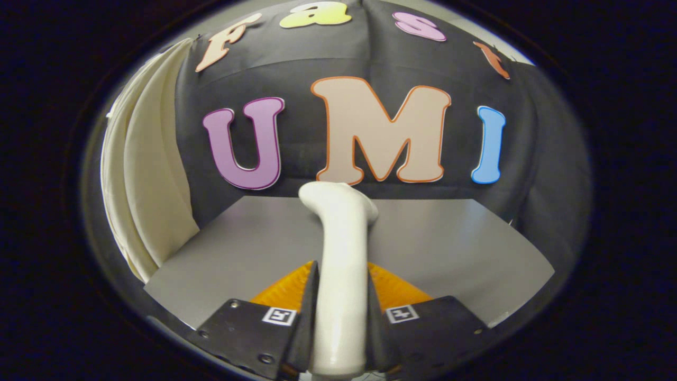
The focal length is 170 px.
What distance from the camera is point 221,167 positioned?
0.445m

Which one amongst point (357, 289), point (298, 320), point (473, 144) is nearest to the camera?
point (298, 320)

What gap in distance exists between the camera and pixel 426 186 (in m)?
0.447

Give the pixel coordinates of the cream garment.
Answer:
[148,174]

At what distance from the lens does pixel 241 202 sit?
0.328 m

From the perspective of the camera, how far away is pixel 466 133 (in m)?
0.371

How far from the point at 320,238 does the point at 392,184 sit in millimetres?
303

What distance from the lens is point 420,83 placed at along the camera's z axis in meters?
0.321

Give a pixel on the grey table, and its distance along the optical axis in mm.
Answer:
[465,248], 172 mm

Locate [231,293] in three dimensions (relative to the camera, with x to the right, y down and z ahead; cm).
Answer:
(-10.5, 10.4, 11.4)

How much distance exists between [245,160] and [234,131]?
0.106 meters

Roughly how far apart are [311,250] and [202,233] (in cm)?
18.9

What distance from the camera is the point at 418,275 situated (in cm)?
14.4

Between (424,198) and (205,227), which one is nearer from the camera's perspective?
(205,227)

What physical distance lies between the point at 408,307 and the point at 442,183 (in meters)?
0.468

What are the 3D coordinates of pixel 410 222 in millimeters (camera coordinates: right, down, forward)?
(104, 44, 249)

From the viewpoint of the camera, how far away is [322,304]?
0.090m

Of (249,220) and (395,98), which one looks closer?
(249,220)

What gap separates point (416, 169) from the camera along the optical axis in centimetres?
42.5
